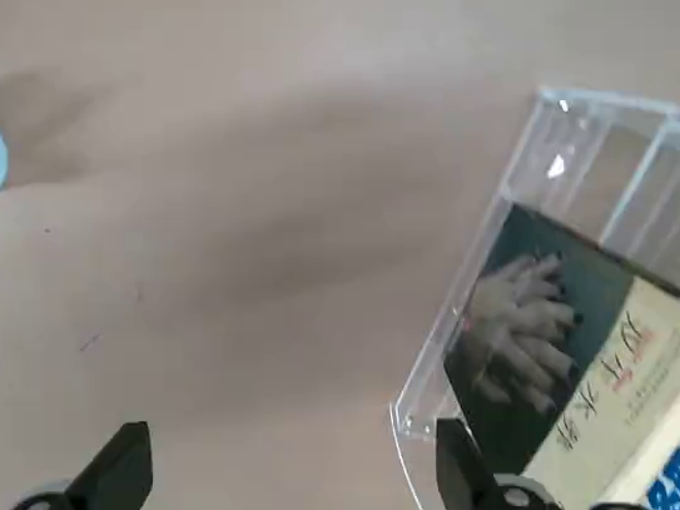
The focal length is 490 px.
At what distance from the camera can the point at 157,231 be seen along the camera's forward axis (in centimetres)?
42.4

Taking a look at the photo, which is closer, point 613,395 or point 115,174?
point 613,395

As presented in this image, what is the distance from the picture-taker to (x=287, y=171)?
0.40 metres

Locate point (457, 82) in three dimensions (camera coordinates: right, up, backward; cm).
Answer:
(9.1, 13.4, -37.7)

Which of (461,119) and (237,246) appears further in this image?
(237,246)

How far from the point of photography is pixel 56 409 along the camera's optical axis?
0.49 m

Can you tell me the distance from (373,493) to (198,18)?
47.5 centimetres

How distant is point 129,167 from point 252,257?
13.0cm

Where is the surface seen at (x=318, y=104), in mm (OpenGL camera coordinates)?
(-17, 120, -386)

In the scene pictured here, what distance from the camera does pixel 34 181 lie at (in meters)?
0.41

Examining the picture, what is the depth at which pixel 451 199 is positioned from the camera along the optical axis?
407 millimetres

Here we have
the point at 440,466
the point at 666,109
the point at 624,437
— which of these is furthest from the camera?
the point at 666,109

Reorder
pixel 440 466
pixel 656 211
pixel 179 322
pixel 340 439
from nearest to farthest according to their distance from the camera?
pixel 440 466
pixel 656 211
pixel 179 322
pixel 340 439

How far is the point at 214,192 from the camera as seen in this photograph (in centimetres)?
41.2

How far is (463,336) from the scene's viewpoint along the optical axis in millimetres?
422

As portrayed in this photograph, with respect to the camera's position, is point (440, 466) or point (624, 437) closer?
point (440, 466)

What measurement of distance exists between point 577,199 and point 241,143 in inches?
11.05

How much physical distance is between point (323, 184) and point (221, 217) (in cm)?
9.4

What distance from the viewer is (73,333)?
46.0 centimetres

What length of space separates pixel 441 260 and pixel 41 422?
441mm

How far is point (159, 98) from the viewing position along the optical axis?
0.39m

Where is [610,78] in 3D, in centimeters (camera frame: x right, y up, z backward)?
(20.5, 13.4, -37.1)

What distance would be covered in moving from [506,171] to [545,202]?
4.3cm
